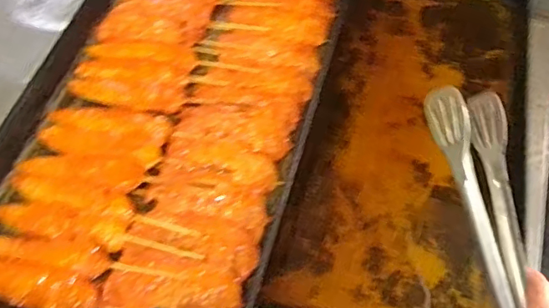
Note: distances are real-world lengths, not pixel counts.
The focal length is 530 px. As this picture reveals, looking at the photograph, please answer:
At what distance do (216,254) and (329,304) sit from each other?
15.4cm

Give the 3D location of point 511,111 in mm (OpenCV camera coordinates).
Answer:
(340, -60, 717)

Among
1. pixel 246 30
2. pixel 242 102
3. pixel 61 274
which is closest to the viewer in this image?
pixel 61 274

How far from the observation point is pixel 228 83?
73.5cm

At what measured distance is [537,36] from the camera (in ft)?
2.525

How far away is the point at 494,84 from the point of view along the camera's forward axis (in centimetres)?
77.3

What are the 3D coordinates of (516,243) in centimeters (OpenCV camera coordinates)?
(22.7, 8.3, 48.0)

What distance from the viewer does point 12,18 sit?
2.754ft

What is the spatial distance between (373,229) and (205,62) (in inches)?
13.15

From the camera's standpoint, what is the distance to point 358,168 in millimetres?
728

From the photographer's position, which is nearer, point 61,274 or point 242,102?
point 61,274

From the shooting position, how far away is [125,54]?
79.1 centimetres

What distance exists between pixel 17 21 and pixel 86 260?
16.32 inches

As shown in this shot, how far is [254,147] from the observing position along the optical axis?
0.677 metres

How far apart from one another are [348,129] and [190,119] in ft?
0.721

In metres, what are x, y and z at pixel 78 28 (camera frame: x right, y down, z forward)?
(-0.286, -0.188, 0.801)

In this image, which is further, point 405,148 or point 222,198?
point 405,148

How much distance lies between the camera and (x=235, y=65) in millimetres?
751

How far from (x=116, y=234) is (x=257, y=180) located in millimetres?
176

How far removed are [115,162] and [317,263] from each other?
28.9 cm

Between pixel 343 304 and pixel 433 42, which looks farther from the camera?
pixel 433 42

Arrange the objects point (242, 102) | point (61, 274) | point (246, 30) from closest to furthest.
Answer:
point (61, 274), point (242, 102), point (246, 30)

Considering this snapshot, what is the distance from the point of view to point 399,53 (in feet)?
2.684
